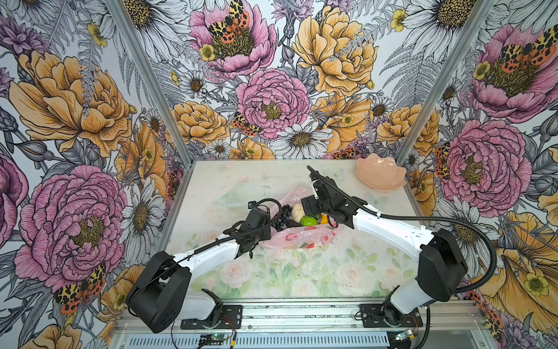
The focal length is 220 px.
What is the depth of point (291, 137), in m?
1.159
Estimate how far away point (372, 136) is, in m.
1.163
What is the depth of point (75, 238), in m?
0.596
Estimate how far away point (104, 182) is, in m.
0.690
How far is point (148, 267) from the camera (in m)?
0.451
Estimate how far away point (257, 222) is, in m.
0.695
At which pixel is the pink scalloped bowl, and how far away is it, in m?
(380, 173), 1.138 m
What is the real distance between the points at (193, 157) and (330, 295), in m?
0.998
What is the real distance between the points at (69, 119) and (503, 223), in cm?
128.3
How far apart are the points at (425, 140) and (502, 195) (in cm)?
44.3
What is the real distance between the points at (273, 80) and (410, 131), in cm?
73.8
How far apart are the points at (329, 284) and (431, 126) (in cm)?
83.3
